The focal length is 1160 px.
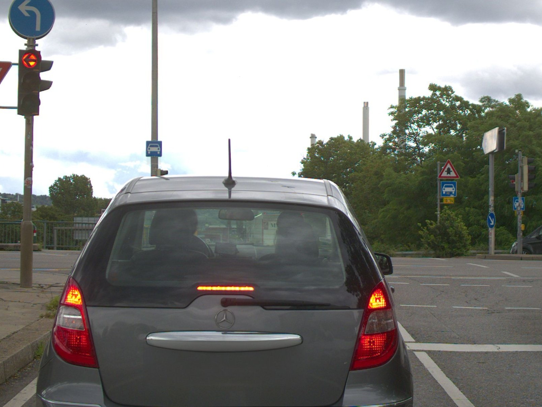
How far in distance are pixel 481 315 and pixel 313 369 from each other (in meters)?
10.1

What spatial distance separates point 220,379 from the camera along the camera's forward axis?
5042 mm

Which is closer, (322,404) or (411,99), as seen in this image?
(322,404)

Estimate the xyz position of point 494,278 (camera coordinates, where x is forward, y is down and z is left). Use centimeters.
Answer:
(2117, 136, -409)

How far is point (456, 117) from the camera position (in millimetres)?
71453

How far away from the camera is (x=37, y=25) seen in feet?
50.4

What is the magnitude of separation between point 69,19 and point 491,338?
7073mm

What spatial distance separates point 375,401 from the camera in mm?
5099

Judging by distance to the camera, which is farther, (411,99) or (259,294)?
(411,99)

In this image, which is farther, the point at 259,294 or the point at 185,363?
the point at 259,294

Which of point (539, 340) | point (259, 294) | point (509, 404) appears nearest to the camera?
point (259, 294)

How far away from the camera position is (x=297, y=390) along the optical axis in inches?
199

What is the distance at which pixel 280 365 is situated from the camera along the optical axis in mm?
5071

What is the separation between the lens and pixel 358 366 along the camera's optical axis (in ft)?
16.8

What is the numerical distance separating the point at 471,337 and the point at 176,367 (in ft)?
25.6

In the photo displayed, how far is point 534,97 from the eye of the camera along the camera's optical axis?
199 feet

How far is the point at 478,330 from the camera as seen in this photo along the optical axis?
42.5 ft

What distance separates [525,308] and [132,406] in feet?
37.8

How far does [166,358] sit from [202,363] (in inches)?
6.5

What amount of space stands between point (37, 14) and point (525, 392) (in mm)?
9066

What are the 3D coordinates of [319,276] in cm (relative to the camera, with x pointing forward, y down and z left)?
(552, 34, -23)

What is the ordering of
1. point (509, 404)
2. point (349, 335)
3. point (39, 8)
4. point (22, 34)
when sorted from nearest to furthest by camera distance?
point (349, 335) < point (509, 404) < point (39, 8) < point (22, 34)

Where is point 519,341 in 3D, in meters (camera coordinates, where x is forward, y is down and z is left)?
(11.99, 1.42, -2.57)
